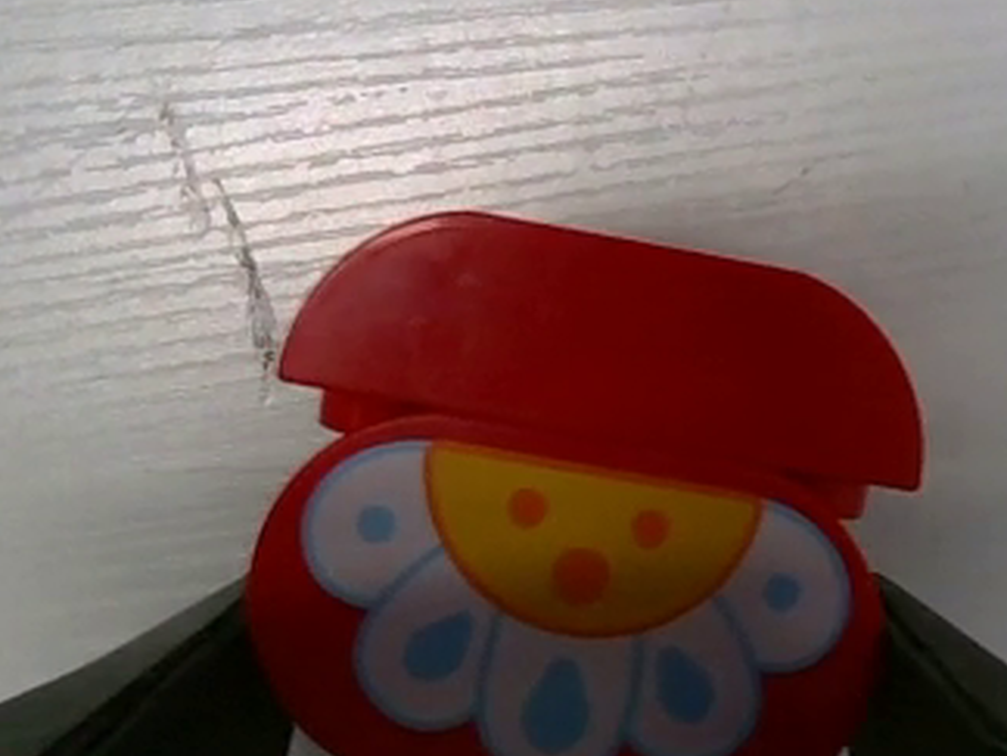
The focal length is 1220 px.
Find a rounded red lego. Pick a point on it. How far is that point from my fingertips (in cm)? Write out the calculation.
Where the fingertips would meet: at (567, 601), depth ≈ 14.9 cm
Rounded red lego: at (592, 356), depth ≈ 11.7 cm
Ahead = object depth - fingertip depth = 11.7 - 14.9 = -3.2 cm
Right of the fingertips ≈ 0.4 cm
Down from the fingertips ≈ -2.7 cm
Total distance = sqrt(ahead^2 + right^2 + down^2) = sqrt((-3.2)^2 + 0.4^2 + (-2.7)^2) = 4.2 cm
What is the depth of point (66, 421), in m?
0.15
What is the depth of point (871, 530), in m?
0.15
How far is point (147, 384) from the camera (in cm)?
14.7
